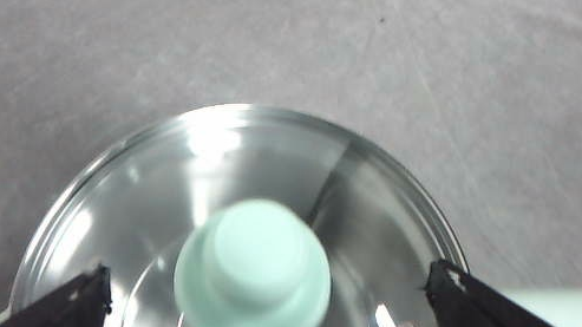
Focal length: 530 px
Determine if the end effector, advanced 0.04 m along its pointing direction, would still be short of the lid seen at <144, 209>.
(1) Yes
(2) No
Answer: (1) Yes
Determine if the end effector, advanced 0.01 m along its pointing direction, would still be short of the knob seen at <252, 273>.
(1) Yes
(2) No
Answer: (1) Yes
Is it a move to the right to line the TCP up with the lid seen at <144, 209>?
(1) No
(2) Yes
Answer: (1) No
